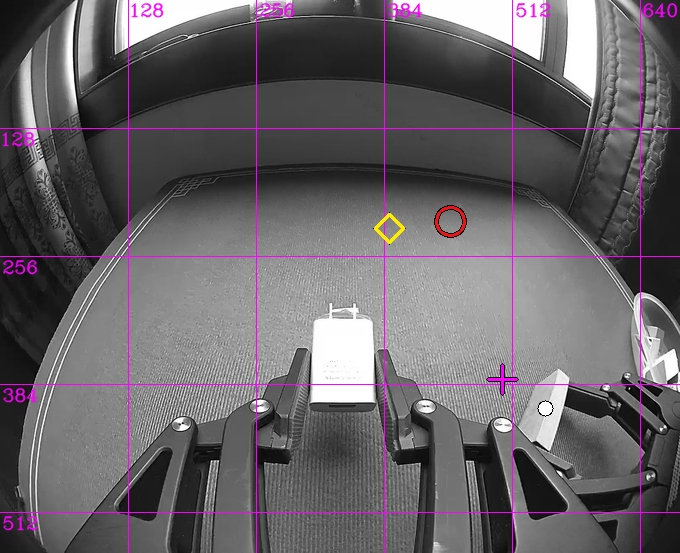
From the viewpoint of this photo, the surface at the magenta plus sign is 0.151 m away.
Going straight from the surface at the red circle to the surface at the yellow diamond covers 0.085 m.
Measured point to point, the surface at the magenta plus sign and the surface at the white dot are 0.048 m apart.
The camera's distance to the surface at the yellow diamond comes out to 0.274 m.
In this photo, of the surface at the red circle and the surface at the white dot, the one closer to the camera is the surface at the white dot.
